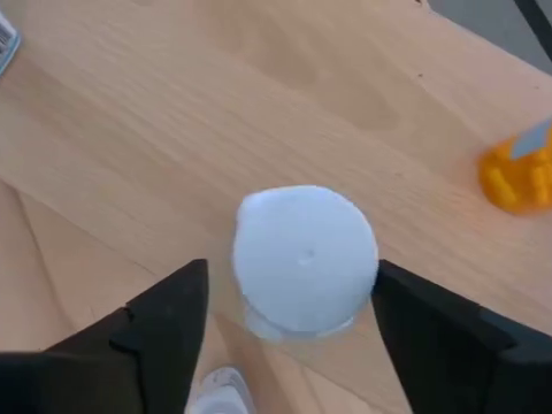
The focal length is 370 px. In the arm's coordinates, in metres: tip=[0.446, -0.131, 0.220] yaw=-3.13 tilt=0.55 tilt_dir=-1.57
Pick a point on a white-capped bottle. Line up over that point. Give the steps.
White-capped bottle: pixel (305, 260)
Spot straight below the gripper: (294, 272)
Offset right in the image ≈ 0.001 m
Offset up in the image ≈ 0.003 m
Image right, in the arm's axes = (cos(yaw), sin(yaw)) = (cos(-3.13), sin(-3.13)) = (-1.000, -0.012)
Image up, in the arm's axes = (-sin(yaw), cos(yaw)) = (0.012, -1.000)
Move = offset right * image right + offset up * image up = 0.001 * (-1.000, -0.012) + 0.003 * (0.012, -1.000) = (-0.001, -0.003) m
New position = tip + move = (0.446, -0.131) + (-0.001, -0.003) = (0.445, -0.134) m
Length of the move = sqrt((-0.001)^2 + (-0.003)^2) = 0.003 m
Lined up before moving (within 0.02 m)? 0.003 < 0.02, so yes
